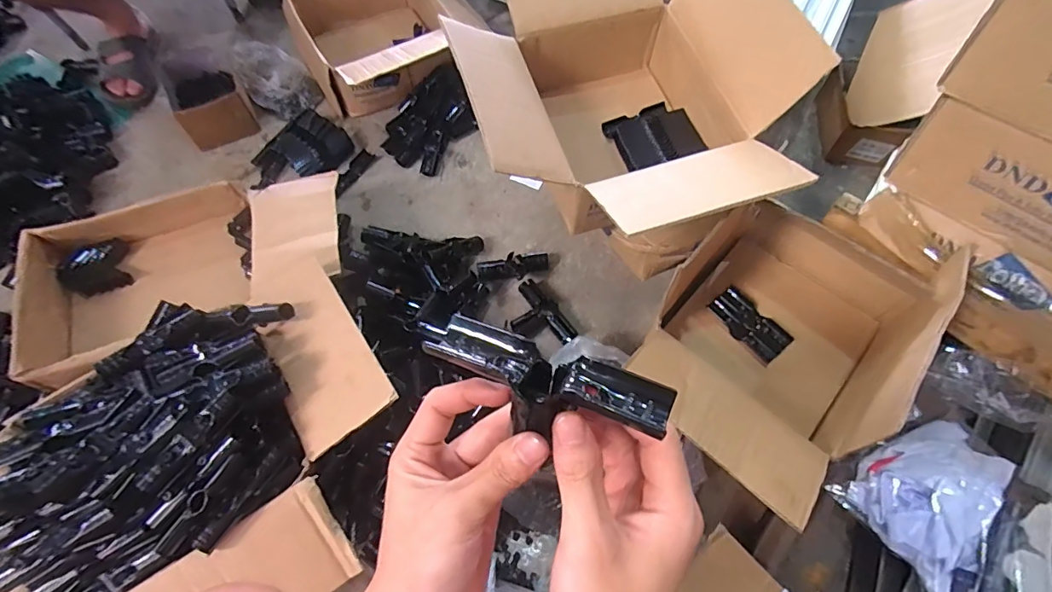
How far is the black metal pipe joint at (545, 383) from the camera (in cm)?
25.8
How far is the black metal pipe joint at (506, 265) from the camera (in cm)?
88.0
